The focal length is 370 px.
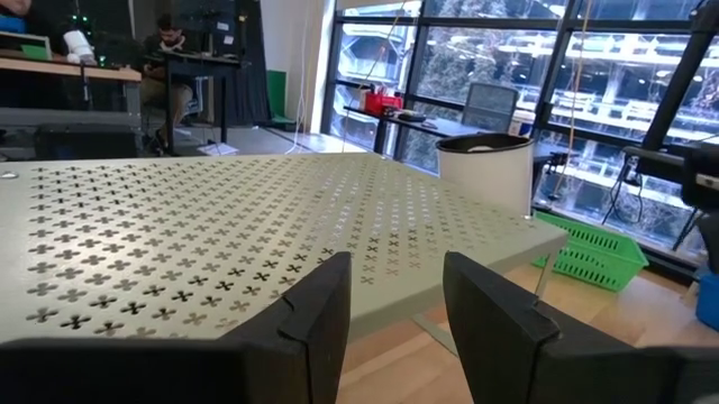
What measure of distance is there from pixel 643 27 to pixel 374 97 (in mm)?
2013

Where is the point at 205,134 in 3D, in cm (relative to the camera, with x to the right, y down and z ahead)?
(-155.8, -70.6, 357.6)

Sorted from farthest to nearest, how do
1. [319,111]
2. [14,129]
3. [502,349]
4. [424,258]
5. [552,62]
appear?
[319,111] > [552,62] > [14,129] > [424,258] > [502,349]

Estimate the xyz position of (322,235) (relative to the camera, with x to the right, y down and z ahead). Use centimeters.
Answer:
(-2.2, 1.7, 20.5)

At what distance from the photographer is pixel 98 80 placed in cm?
241.7

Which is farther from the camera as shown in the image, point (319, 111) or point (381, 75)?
point (319, 111)

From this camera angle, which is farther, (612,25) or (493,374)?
(612,25)

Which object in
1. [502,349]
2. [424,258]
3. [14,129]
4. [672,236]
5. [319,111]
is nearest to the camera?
[502,349]

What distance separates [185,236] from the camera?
0.181 m

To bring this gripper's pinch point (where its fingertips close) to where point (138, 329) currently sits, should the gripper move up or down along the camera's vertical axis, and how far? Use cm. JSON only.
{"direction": "down", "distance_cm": 2.2}

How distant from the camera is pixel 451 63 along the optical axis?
145.04 inches

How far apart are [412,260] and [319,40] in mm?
5074

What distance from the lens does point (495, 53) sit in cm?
337.6

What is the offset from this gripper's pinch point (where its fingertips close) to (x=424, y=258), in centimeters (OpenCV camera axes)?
(2.3, 1.0, 8.6)

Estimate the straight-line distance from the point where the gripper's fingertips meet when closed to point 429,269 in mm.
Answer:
80

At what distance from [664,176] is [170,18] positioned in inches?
124.87

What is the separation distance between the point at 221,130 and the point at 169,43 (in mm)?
889

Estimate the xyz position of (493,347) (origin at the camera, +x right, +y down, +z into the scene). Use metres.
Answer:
(0.027, 0.029, 0.074)

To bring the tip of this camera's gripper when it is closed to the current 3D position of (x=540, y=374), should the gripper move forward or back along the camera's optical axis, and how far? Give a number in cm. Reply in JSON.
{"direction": "back", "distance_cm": 5.2}

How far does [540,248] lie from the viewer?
24.1 centimetres

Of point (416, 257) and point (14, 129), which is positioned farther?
point (14, 129)

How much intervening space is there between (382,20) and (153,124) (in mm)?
2714

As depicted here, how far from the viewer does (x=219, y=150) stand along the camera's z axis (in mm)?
3298

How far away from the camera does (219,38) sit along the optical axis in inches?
117.19

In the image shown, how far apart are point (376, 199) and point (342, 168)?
80 millimetres

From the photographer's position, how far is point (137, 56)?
2.918 m

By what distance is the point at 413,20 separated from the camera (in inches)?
152.42
